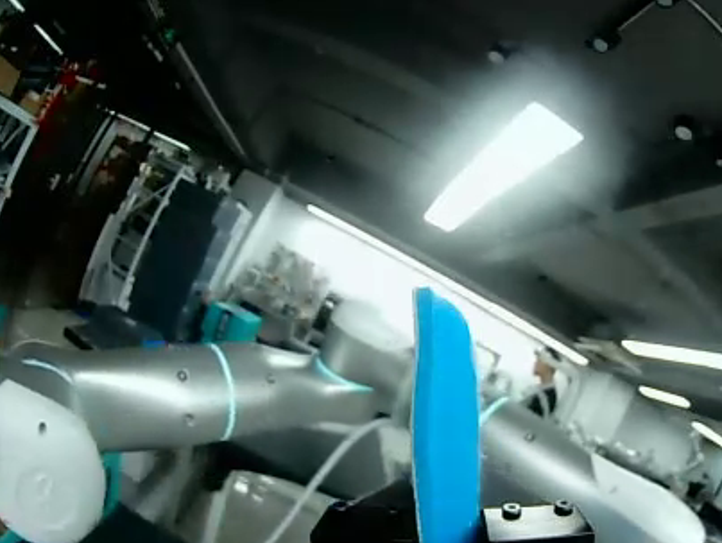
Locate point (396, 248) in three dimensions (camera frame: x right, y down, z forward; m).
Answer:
(0.524, -0.345, 5.617)

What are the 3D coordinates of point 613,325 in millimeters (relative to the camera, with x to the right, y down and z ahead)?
(3551, 671, 4478)

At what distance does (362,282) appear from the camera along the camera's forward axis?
5667mm

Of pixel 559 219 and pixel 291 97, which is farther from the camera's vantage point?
pixel 291 97

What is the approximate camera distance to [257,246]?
19.370 feet

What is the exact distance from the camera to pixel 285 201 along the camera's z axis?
6.098 meters

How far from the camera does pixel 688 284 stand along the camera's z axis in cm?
256.8

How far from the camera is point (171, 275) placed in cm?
178.8

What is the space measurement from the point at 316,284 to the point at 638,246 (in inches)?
168.81

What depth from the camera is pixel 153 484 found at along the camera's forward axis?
141.7 cm

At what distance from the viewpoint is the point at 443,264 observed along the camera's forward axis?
17.988ft

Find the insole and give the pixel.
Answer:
(441, 490)

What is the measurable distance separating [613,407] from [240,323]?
5.309 meters

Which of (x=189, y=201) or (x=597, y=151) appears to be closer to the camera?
(x=189, y=201)

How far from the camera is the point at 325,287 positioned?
18.473 ft

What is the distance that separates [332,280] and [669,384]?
18.334 feet

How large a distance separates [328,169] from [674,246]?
460.8 centimetres

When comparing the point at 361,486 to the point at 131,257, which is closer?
the point at 361,486
